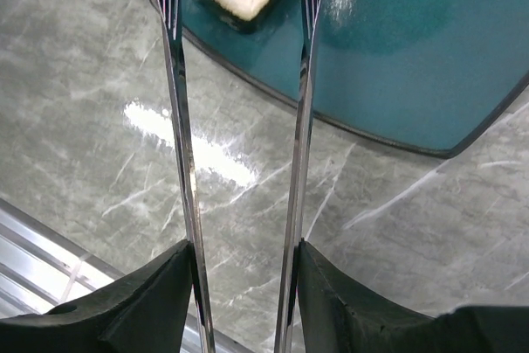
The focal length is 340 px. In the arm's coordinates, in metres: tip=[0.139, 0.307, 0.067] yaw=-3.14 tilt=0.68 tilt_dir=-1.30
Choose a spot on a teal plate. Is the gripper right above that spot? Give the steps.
Teal plate: pixel (419, 72)
Where the gripper would land: (269, 216)
Offset right in the picture ~ 0.072 m
Offset up in the picture ~ 0.076 m
Picture right, in the arm's axes = (cos(yaw), sin(yaw)) = (cos(-3.14), sin(-3.14)) = (-1.000, -0.002)
Picture up, in the arm's axes = (-sin(yaw), cos(yaw)) = (0.002, -1.000)
Move = offset right * picture right + offset up * picture up = 0.072 * (-1.000, -0.002) + 0.076 * (0.002, -1.000) = (-0.072, -0.076) m
New position = tip + move = (0.139, 0.307) + (-0.072, -0.076) = (0.067, 0.231) m
Length of the move = sqrt((-0.072)**2 + (-0.076)**2) = 0.105 m
Lined up (within 0.02 m)? 0.105 >= 0.02, so no
